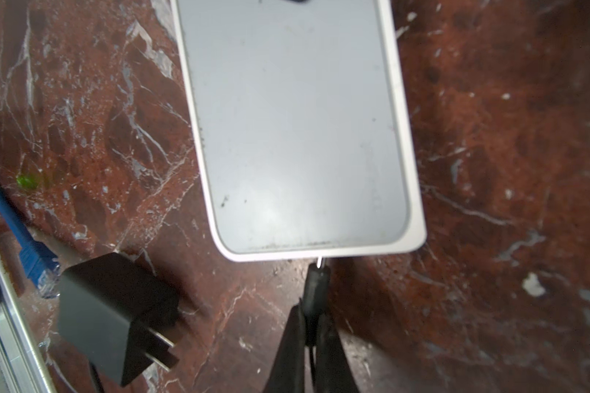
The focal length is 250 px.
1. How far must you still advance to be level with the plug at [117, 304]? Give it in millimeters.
Roughly 13 millimeters ahead of the tips.
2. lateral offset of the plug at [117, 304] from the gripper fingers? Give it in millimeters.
Maybe 83 millimeters to the left.
